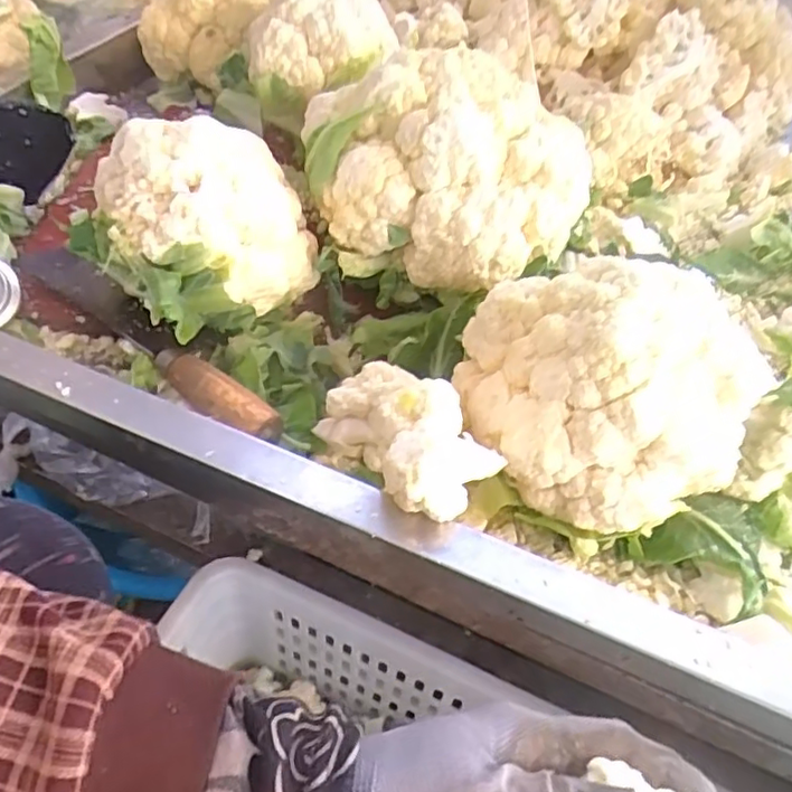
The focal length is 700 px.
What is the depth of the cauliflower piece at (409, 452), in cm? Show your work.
Opposite edges: (343, 380), (483, 479)
Physical size ≈ 10.4 cm
Apparent size = √((483 - 343)² + (479 - 380)²) = 171 px
Distance from the camera = focal length × physical size / apparent size = 700 × 10.4 / 171 = 42.6 cm
